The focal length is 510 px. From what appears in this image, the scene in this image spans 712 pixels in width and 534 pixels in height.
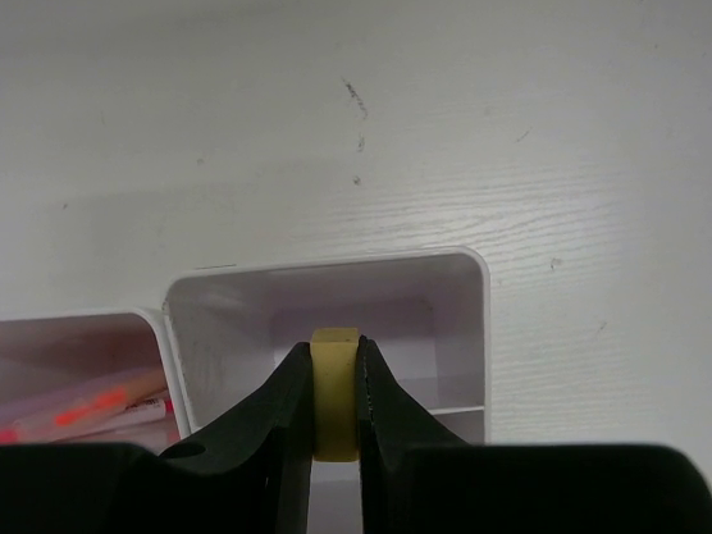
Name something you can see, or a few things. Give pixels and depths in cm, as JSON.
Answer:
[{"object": "small yellow block", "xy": [333, 392], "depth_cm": 12.3}]

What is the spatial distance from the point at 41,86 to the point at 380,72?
20.9 centimetres

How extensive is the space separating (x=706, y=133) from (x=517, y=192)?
0.350ft

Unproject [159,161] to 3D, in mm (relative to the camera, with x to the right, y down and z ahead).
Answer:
(-116, -62, 300)

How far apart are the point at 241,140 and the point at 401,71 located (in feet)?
0.332

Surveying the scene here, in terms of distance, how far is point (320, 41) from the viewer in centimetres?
30.3

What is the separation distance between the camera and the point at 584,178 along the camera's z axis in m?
0.278

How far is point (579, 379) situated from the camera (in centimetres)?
26.3

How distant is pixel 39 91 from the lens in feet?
1.028

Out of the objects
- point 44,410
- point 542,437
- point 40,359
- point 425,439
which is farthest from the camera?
point 542,437

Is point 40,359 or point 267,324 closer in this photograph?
point 40,359

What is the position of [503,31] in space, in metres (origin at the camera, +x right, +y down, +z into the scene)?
(0.085, -0.135, 0.294)

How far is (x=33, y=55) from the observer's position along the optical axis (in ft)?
1.041

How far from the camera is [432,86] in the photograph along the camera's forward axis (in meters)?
0.293

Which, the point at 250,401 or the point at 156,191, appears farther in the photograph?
the point at 156,191

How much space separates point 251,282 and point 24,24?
0.284 meters

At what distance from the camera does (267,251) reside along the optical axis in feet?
0.940

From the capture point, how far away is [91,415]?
0.196m
